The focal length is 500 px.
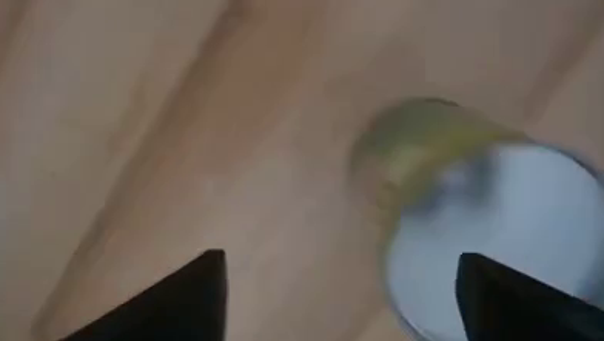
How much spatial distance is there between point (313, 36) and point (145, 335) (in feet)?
0.559

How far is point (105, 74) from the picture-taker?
21.8cm

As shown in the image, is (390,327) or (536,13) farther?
(390,327)

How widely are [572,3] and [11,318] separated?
0.991 feet

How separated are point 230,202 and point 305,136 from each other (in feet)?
0.155

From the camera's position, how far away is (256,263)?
0.794 ft

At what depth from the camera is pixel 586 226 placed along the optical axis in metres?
0.134

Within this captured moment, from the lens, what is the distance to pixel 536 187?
13.1cm

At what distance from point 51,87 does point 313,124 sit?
4.55 inches

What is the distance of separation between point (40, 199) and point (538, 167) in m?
0.211

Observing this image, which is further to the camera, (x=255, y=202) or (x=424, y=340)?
(x=255, y=202)

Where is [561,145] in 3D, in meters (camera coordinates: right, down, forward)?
(0.119, -0.011, 0.228)

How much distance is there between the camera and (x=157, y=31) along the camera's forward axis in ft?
0.700

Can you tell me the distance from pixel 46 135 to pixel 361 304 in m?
0.169

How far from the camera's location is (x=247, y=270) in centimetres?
24.3

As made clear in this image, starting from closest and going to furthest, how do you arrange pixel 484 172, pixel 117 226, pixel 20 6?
pixel 484 172 < pixel 20 6 < pixel 117 226

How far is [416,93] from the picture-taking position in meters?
0.221

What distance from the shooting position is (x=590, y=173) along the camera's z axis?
13.1 cm

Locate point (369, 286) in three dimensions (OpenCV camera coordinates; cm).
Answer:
(3.3, 5.8, 24.6)

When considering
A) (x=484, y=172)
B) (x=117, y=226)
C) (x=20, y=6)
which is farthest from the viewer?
(x=117, y=226)

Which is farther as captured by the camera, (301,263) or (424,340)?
(301,263)

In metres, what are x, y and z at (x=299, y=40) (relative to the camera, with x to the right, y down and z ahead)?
(-0.001, -0.055, 0.215)

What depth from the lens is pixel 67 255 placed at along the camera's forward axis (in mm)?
240
